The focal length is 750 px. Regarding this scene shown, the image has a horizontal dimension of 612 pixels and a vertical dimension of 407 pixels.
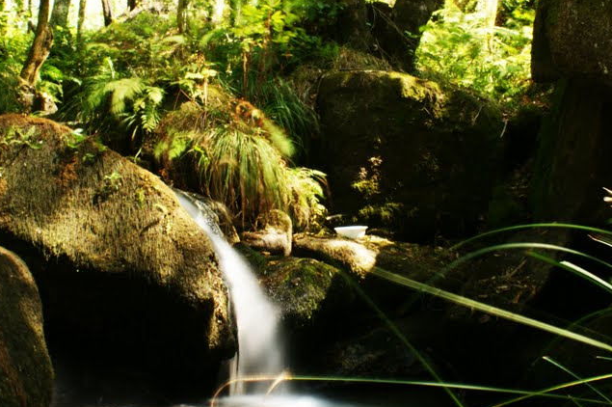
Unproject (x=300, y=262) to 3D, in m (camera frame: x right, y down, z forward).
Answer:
(-0.05, 0.49, 6.25)

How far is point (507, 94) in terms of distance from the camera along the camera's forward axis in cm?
920

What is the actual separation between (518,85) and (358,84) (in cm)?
254

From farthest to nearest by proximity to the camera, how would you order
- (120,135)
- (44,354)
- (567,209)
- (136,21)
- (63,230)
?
(136,21)
(120,135)
(567,209)
(63,230)
(44,354)

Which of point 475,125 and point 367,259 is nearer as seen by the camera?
point 367,259

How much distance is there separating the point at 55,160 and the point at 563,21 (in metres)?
3.75

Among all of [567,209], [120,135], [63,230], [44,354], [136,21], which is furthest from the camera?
[136,21]

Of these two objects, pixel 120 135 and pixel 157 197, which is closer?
pixel 157 197

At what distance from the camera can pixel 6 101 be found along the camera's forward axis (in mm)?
8402

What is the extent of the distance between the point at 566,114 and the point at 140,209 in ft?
11.8

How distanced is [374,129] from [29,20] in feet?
32.6

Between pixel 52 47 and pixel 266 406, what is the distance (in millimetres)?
7654

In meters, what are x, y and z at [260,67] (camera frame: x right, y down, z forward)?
(-0.50, -1.50, 8.22)

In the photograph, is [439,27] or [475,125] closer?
[475,125]

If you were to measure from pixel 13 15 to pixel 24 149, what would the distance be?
8404mm

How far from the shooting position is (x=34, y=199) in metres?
4.93

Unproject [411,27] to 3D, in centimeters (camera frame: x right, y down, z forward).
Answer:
(133, -223, 946)

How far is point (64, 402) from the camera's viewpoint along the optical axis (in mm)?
5039

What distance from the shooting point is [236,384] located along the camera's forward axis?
18.3ft

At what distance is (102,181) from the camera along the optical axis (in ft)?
17.0

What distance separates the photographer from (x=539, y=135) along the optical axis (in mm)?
7410

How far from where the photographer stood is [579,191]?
597 centimetres

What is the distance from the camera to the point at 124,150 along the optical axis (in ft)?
24.3
